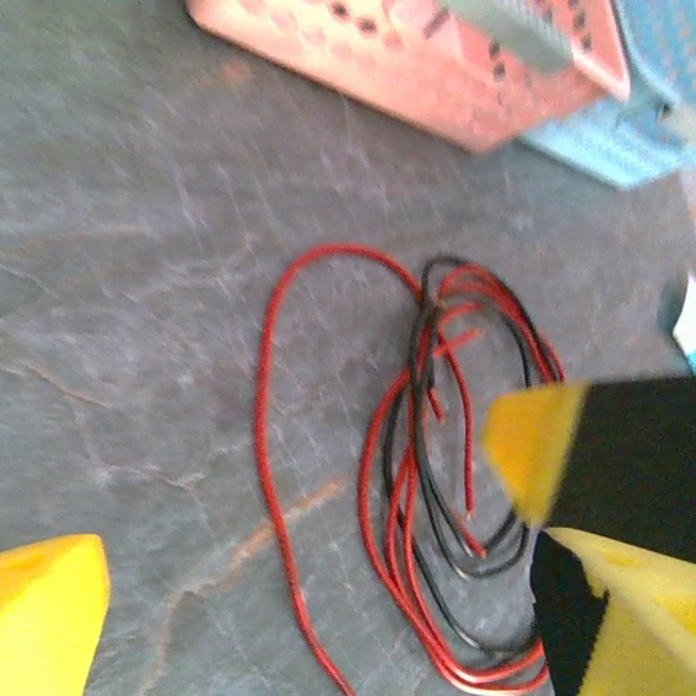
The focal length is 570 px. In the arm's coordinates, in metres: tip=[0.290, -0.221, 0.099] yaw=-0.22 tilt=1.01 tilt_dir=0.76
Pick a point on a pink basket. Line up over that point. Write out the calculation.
Pink basket: pixel (405, 57)
Where the gripper would land: (112, 554)
Offset right in the picture: about 0.088 m
Offset up in the picture: about 0.197 m
Picture right, in the arm's axes = (cos(yaw), sin(yaw)) = (cos(-0.22), sin(-0.22)) = (0.976, -0.218)
Picture up, in the arm's axes = (-sin(yaw), cos(yaw)) = (0.218, 0.976)
Move = offset right * picture right + offset up * picture up = 0.088 * (0.976, -0.218) + 0.197 * (0.218, 0.976) = (0.129, 0.173) m
Goal = tip + move = (0.290, -0.221) + (0.129, 0.173) = (0.419, -0.048) m
Length of the move = sqrt(0.129^2 + 0.173^2) = 0.216 m
Already lined up (within 0.02 m)? 0.216 >= 0.02, so no
